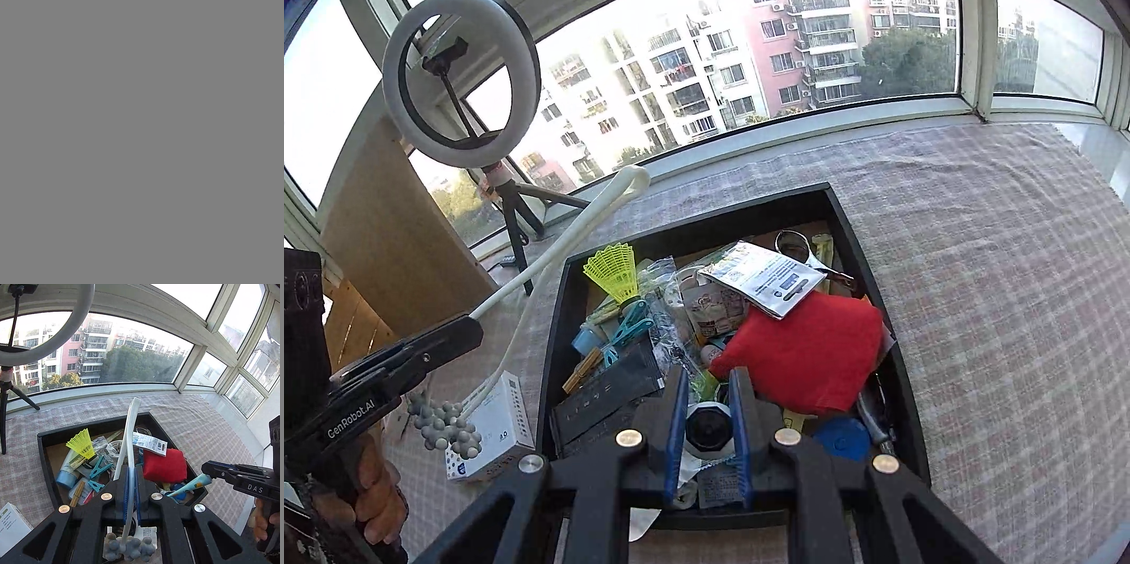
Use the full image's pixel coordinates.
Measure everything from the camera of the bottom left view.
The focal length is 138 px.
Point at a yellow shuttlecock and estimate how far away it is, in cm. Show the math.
Location: (81, 444)
Endpoints: (75, 434), (91, 457)
Size in the image = √((91 − 75)² + (457 − 434)²) = 28 px
Physical size ≈ 6.0 cm
Depth = focal length × physical size ÷ size in the image = 138 × 6.0 ÷ 28 = 29.6 cm
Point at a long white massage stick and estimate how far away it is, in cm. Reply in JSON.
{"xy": [129, 434], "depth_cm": 13.9}
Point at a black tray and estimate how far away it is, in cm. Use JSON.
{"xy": [94, 424], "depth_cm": 35.7}
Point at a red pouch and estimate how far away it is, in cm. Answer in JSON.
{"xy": [164, 465], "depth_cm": 31.5}
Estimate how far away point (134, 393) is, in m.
0.60
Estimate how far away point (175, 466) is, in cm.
32.3
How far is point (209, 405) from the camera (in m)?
0.84
